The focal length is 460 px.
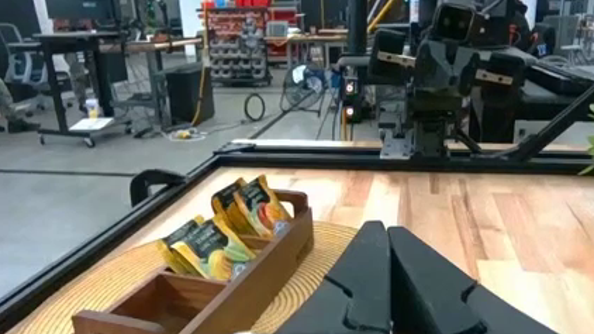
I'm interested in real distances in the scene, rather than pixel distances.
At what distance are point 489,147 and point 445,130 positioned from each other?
0.130 metres

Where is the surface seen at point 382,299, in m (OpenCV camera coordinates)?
(0.013, 0.020, 0.068)

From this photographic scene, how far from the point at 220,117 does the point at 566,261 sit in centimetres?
397.0

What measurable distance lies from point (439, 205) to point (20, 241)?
2336 mm

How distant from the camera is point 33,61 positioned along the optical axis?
4161 mm

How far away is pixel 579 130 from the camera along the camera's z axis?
0.723 meters

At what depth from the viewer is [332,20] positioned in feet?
14.596

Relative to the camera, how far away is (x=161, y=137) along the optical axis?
3816 millimetres

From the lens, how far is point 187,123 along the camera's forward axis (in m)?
4.287

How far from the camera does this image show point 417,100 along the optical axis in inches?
26.48

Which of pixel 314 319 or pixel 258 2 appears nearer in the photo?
pixel 314 319

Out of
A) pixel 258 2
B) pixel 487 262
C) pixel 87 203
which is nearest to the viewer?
pixel 487 262

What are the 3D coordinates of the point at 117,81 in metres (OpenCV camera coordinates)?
(-1.664, -0.807, 4.479)

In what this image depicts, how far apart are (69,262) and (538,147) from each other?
65.0cm

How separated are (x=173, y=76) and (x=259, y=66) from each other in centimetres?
90.9

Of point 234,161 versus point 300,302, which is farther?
point 234,161

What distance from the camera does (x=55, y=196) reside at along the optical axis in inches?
111.53

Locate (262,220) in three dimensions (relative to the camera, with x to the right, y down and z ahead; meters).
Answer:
(-0.033, 0.053, 0.460)

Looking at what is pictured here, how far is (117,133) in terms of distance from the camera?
13.222ft

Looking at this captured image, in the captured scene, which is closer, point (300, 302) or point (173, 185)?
point (300, 302)

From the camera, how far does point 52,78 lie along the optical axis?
3969 mm

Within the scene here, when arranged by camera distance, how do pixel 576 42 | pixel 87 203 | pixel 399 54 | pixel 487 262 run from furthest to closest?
pixel 576 42 > pixel 87 203 > pixel 399 54 > pixel 487 262

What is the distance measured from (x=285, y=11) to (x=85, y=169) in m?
2.366
